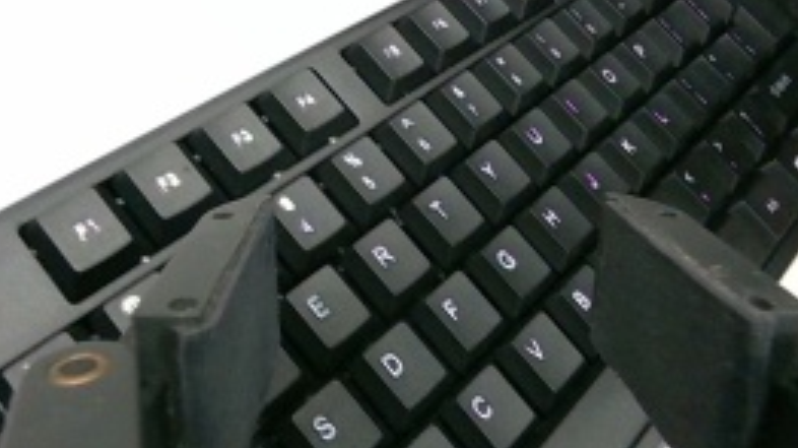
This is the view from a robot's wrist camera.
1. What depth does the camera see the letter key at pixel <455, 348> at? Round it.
The depth is 14 centimeters.
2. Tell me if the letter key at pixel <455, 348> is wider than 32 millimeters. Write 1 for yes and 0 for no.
0
